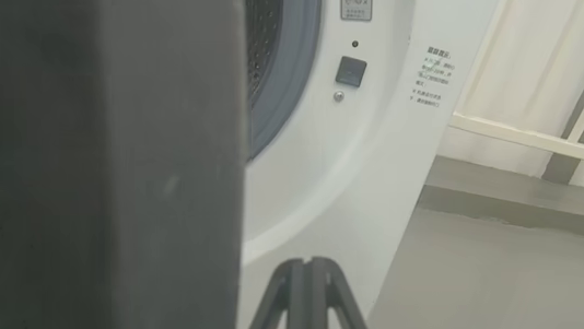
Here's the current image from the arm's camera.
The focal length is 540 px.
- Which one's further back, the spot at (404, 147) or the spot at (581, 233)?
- The spot at (581, 233).
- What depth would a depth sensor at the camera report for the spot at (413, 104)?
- 45cm.
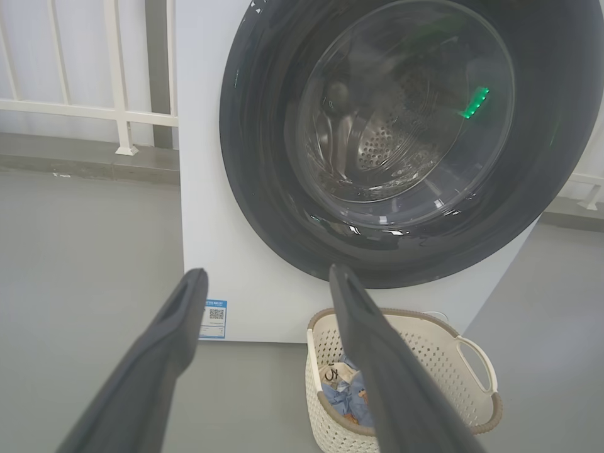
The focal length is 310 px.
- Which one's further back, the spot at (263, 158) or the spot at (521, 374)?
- The spot at (521, 374).
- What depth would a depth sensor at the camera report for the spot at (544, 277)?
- 113cm.
